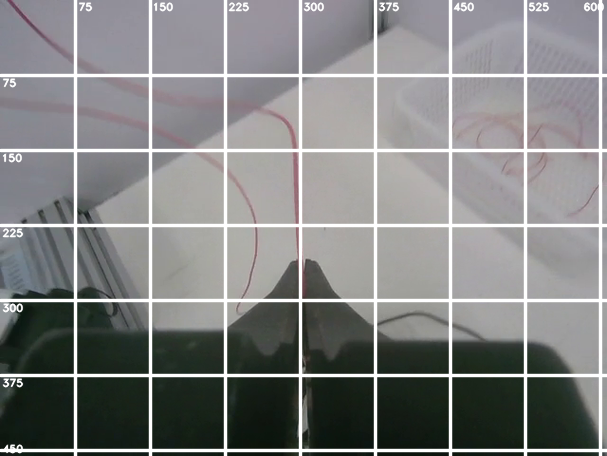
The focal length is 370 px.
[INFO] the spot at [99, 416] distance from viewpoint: 29 mm.
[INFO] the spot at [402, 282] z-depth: 480 mm.
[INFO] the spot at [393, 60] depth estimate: 731 mm.
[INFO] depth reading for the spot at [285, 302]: 100 mm.
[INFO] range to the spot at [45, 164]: 594 mm.
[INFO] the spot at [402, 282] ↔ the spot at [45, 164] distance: 591 mm.
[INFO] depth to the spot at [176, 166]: 649 mm.
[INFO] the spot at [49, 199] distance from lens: 639 mm.
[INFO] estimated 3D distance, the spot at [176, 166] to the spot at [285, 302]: 606 mm.
